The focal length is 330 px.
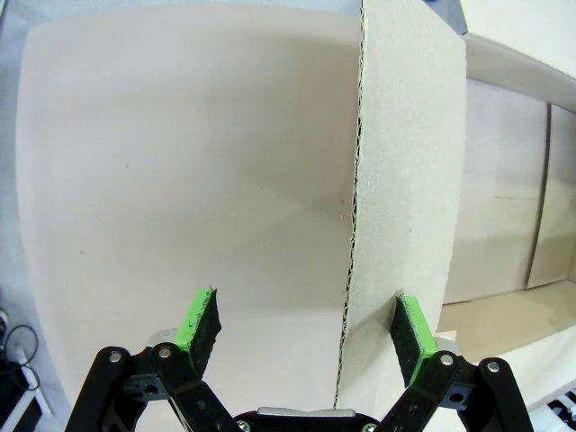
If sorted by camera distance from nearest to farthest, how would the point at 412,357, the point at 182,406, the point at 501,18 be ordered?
1. the point at 182,406
2. the point at 412,357
3. the point at 501,18

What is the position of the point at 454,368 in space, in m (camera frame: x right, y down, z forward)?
(0.053, 0.047, 0.088)

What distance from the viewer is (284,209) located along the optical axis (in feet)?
0.938

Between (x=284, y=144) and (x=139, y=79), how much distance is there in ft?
0.459

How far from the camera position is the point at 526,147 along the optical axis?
11.87 inches

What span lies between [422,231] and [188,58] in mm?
230

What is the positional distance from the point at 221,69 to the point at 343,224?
0.174 meters

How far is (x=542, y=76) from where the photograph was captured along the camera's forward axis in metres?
0.204

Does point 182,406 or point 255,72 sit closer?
point 182,406

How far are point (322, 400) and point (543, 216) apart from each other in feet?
1.171

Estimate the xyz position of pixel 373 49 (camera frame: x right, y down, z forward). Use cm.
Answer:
(3.3, -6.6, 11.1)

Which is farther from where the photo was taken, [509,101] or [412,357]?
[509,101]

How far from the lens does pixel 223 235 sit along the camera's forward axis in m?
0.284

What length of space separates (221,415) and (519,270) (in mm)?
411

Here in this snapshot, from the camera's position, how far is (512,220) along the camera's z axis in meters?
0.320

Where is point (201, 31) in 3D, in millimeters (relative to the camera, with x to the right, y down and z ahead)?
(-75, -163, 241)

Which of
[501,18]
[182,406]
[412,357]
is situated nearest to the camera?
[182,406]

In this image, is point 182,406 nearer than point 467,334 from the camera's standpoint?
Yes

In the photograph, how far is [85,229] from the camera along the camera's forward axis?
26.5 centimetres

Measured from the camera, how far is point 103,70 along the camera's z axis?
236 millimetres

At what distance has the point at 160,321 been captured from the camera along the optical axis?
294 mm

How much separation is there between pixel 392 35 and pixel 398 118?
1.38 inches

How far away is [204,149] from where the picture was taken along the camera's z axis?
265 millimetres
